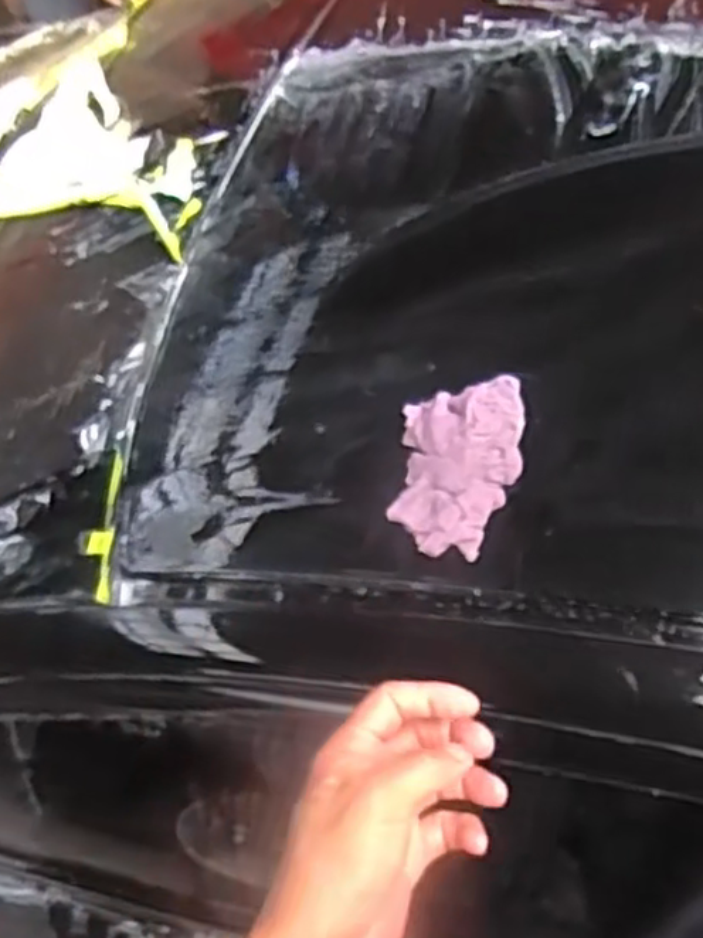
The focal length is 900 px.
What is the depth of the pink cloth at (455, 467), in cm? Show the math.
Edge pixels: (500, 374), (469, 562)
Physical size ≈ 14.1 cm
Size in pixels = √((500 − 469)² + (562 − 374)²) = 191 px
Depth = focal length × physical size / size in pixels = 900 × 14.1 / 191 = 66.4 cm
